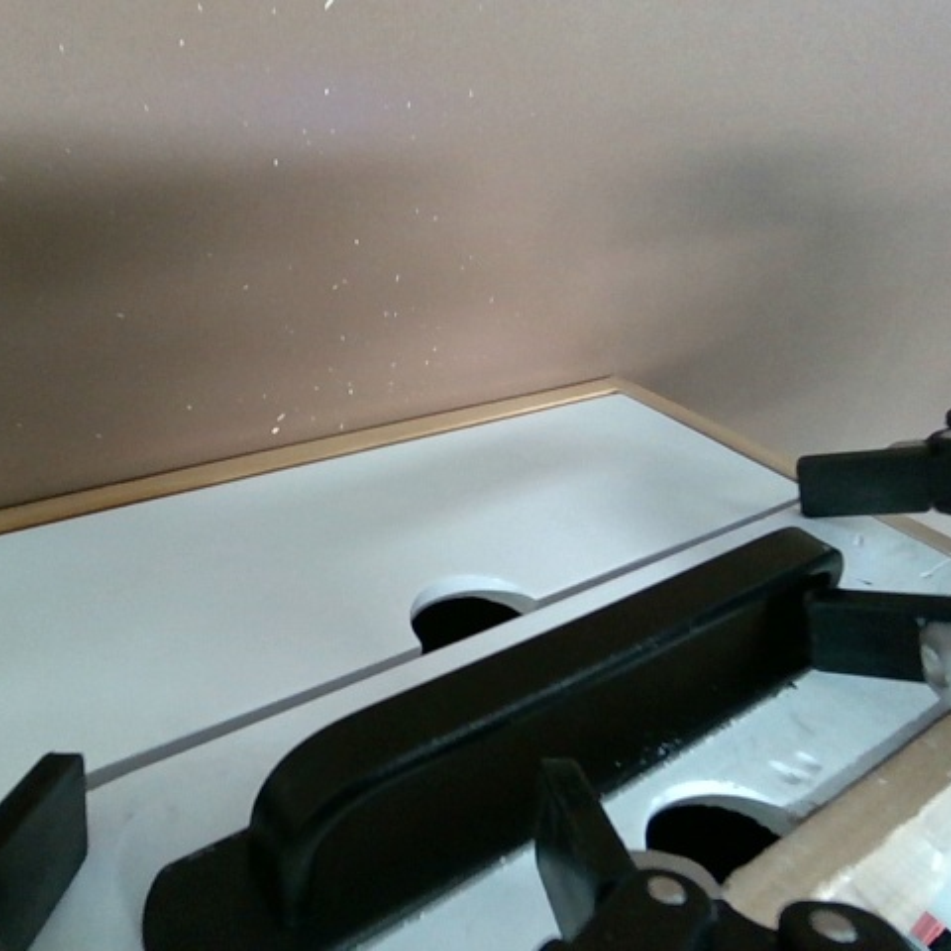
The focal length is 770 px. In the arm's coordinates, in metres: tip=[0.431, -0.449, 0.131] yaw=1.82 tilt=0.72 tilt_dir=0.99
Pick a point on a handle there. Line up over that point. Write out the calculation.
Handle there: pixel (310, 872)
Spot straight below the gripper: (314, 774)
Gap right in the picture ~ -0.014 m
Gap up in the picture ~ 0.015 m (measured in the arm's xy plane; from this camera angle, the point appears below the landing spot)
Picture right, in the arm's axes = (cos(yaw), sin(yaw)) = (cos(1.82), sin(1.82)) = (-0.247, 0.969)
Picture up, in the arm's axes = (-sin(yaw), cos(yaw)) = (-0.969, -0.247)
Move = gap right * picture right + gap up * picture up = -0.014 * (-0.247, 0.969) + 0.015 * (-0.969, -0.247) = (-0.011, -0.017) m
Target = tip + move = (0.431, -0.449) + (-0.011, -0.017) = (0.420, -0.466) m
Distance to move = sqrt((-0.011)**2 + (-0.017)**2) = 0.02025 m
Lined up already (within 0.02 m)? 0.02025 >= 0.02, so no
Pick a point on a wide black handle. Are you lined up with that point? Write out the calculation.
Wide black handle: pixel (555, 694)
Spot straight below the gripper: (314, 774)
Gap right in the picture ~ 0.045 m
Gap up in the picture ~ 0.019 m
Picture right, in the arm's axes = (cos(yaw), sin(yaw)) = (cos(1.82), sin(1.82)) = (-0.247, 0.969)
Picture up, in the arm's axes = (-sin(yaw), cos(yaw)) = (-0.969, -0.247)
Move = gap right * picture right + gap up * picture up = 0.045 * (-0.247, 0.969) + 0.019 * (-0.969, -0.247) = (-0.030, 0.039) m
Target = tip + move = (0.431, -0.449) + (-0.030, 0.039) = (0.401, -0.410) m
Distance to move = sqrt((-0.030)**2 + 0.039**2) = 0.049 m
Lined up (within 0.02 m)? 0.049 >= 0.02, so no
